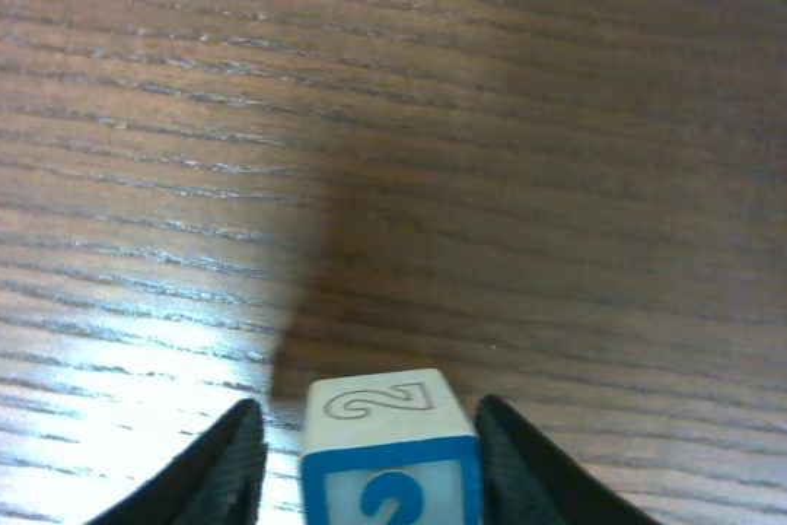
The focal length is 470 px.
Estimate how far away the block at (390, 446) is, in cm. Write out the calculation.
Real size ≈ 2.8 cm
Edge pixels: (303, 446), (477, 446)
Size in the image = 477 - 303 = 174 px
Depth = focal length * real size / size in the image = 470 * 2.8 / 174 = 7.6 cm
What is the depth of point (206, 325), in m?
0.10
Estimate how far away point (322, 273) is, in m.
0.10
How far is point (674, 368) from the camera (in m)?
0.11
